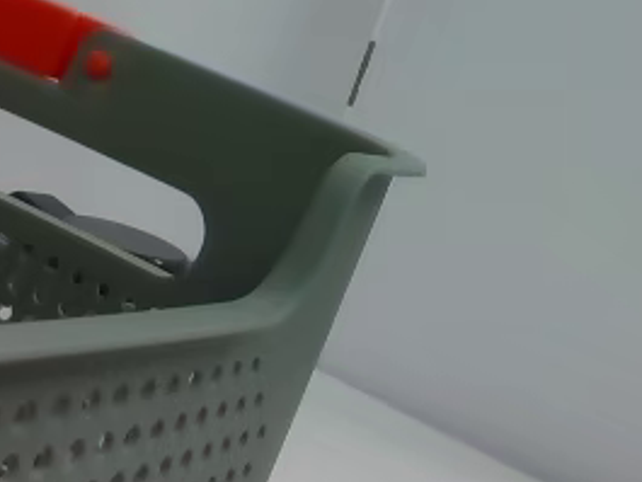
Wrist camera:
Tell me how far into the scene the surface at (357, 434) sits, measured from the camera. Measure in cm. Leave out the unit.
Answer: 81.6
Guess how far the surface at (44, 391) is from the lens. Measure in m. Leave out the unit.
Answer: 0.261
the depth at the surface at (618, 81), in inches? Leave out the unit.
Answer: 33.9
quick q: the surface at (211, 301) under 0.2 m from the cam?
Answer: no
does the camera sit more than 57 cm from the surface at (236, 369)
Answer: no
